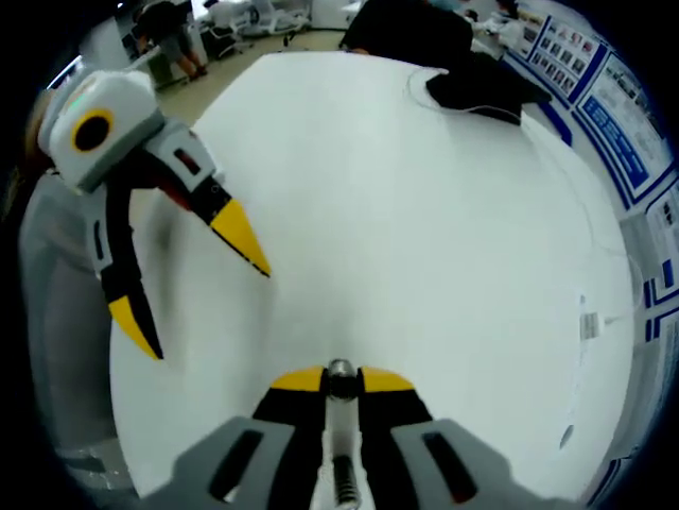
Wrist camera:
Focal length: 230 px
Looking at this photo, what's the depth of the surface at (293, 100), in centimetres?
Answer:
Its depth is about 24.2 centimetres.
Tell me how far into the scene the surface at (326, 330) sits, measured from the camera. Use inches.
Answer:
Approximately 6.1 inches.
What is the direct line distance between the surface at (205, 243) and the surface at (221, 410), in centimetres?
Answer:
Best guess: 14.1 centimetres.
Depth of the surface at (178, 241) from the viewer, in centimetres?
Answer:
I'd estimate 16.9 centimetres.
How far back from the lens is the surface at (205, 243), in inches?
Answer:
It's 6.7 inches away.
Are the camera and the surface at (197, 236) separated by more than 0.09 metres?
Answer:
yes
